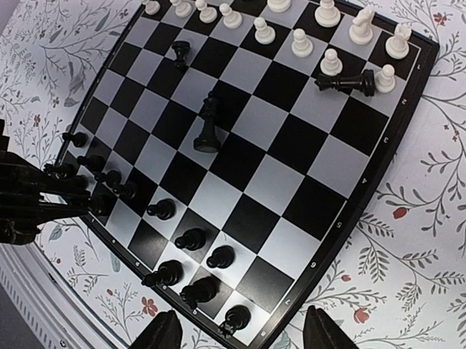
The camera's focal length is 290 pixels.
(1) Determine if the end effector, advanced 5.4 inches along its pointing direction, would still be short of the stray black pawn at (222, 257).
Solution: No
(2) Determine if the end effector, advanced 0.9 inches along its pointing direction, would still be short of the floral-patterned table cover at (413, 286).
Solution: Yes
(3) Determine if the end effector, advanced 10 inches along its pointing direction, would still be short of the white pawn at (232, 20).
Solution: No
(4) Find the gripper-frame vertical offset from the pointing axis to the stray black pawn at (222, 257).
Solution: The gripper's vertical error to the stray black pawn at (222, 257), expressed in its own frame, is 46 millimetres down.
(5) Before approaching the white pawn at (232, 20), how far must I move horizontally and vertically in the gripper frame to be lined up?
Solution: The in-plane displacement from the gripper axis to the white pawn at (232, 20) amounts to 4 millimetres to the left and 114 millimetres up.
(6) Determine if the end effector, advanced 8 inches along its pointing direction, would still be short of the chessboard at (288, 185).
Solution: No
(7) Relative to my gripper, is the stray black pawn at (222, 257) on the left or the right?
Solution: I'd say left.
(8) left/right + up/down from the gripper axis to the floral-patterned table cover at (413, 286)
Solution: It's 127 millimetres to the right and 56 millimetres down in the gripper's frame.
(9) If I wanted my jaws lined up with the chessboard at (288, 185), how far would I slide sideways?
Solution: Probably 34 millimetres to the right.
